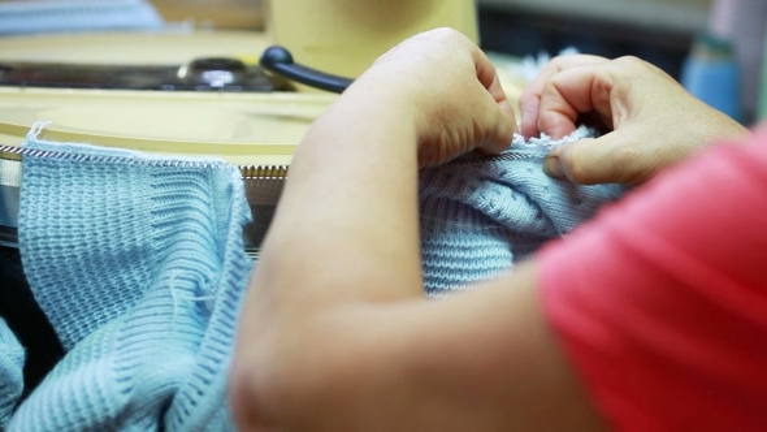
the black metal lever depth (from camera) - 95.7 cm
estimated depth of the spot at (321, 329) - 56.5 cm
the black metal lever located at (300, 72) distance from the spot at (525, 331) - 48.4 cm
